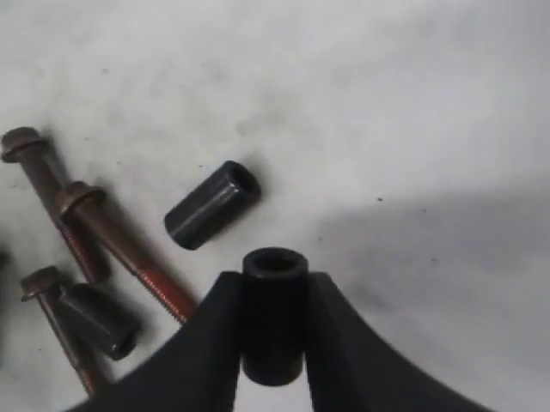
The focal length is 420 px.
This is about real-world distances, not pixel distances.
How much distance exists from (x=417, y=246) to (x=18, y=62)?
0.189 metres

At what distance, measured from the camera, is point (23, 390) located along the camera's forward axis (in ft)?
0.697

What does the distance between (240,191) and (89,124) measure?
83 mm

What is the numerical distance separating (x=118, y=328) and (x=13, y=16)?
14.7 centimetres

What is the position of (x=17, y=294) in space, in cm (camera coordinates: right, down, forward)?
(-12.6, 5.3, 20.8)

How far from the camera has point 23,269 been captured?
0.672 feet

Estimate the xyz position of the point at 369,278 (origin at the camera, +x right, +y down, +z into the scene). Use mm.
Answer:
(32, 31, 142)

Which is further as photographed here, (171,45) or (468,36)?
(171,45)

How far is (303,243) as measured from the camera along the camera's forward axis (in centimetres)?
15.0

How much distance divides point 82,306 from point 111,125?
76 mm

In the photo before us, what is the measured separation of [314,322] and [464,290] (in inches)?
2.30

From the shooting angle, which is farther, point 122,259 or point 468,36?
point 122,259

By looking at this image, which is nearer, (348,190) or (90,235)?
(348,190)

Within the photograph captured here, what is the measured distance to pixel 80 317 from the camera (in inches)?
6.81

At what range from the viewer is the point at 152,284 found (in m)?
0.166

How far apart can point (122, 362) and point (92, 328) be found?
2.6cm

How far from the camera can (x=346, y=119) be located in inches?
5.50

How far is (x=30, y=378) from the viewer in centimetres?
21.0

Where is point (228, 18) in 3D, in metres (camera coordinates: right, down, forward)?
(-0.017, -0.061, 0.152)

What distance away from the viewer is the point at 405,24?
0.130 metres

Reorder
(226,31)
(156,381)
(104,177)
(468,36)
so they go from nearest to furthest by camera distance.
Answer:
1. (156,381)
2. (468,36)
3. (226,31)
4. (104,177)

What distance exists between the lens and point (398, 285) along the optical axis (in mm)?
138

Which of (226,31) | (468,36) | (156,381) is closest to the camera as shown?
(156,381)
